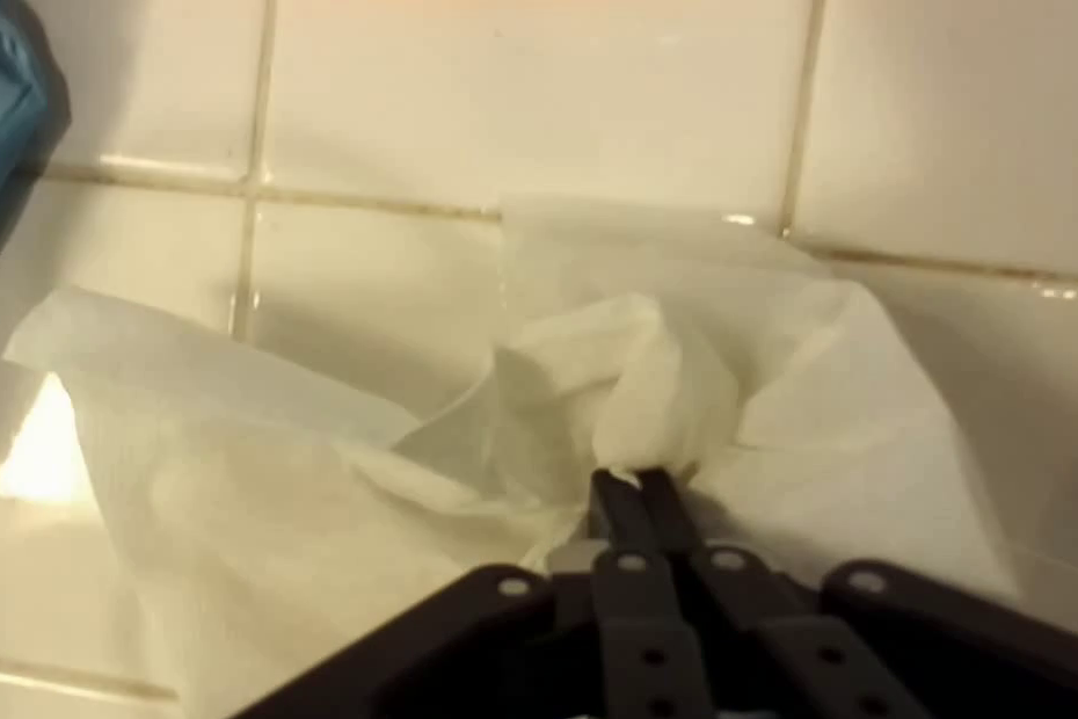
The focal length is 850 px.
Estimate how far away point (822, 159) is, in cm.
16.3
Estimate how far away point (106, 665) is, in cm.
19.4
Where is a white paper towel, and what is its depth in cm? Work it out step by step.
Pixel: (697, 361)
Edges: (99, 506), (922, 373)
Span in the image = √((922 − 99)² + (506 − 373)²) = 834 px
True span ≈ 16.0 cm
Depth = focal length × true span / span in the image = 850 × 16.0 / 834 = 16.3 cm
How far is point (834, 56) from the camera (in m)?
0.16
